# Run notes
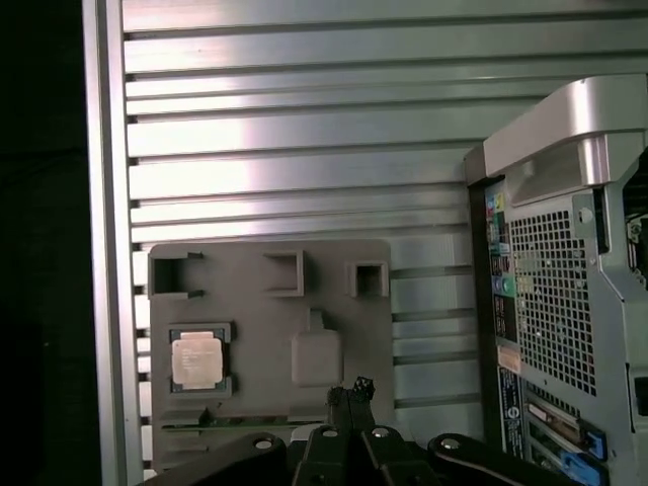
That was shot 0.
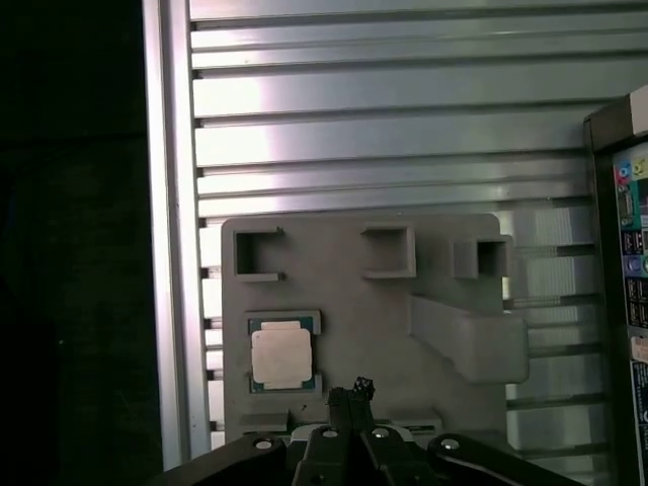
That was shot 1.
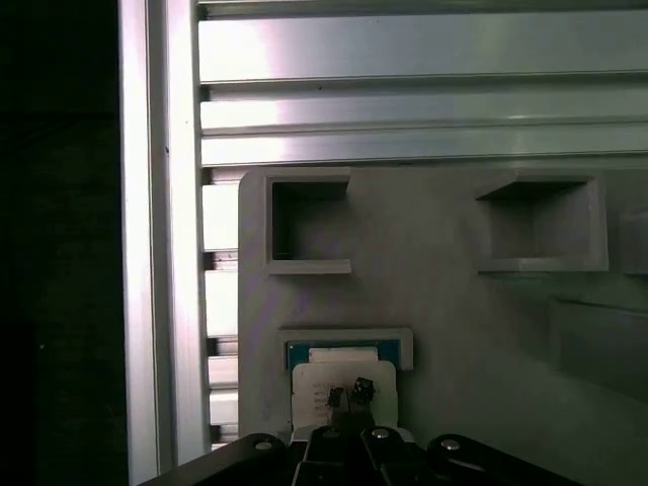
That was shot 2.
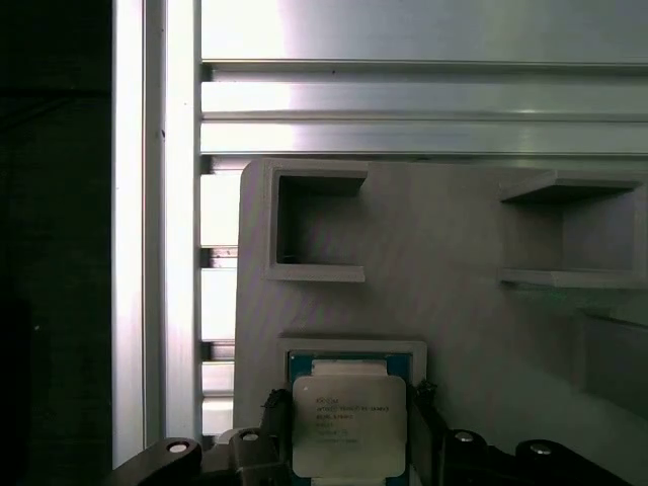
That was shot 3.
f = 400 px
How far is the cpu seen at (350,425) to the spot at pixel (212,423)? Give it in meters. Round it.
0.06 m.
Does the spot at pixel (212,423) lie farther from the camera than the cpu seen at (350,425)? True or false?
True.
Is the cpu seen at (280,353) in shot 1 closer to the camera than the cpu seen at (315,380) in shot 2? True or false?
False.
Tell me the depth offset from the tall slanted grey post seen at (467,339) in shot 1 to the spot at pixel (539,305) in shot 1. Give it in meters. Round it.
0.15 m.
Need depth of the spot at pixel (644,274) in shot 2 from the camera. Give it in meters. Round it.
0.18 m.
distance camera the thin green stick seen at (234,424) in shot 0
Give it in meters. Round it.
0.35 m.
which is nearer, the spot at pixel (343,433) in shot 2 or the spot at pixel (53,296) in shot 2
The spot at pixel (343,433) in shot 2.
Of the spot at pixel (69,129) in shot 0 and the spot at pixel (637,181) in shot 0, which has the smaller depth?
The spot at pixel (637,181) in shot 0.
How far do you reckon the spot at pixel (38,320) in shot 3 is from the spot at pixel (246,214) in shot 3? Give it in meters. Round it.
1.09 m.
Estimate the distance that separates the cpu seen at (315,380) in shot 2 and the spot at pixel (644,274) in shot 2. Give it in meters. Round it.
0.15 m.
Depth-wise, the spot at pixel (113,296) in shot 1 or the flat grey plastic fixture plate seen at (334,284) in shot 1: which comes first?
The flat grey plastic fixture plate seen at (334,284) in shot 1.
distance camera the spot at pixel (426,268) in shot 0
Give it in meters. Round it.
0.37 m.
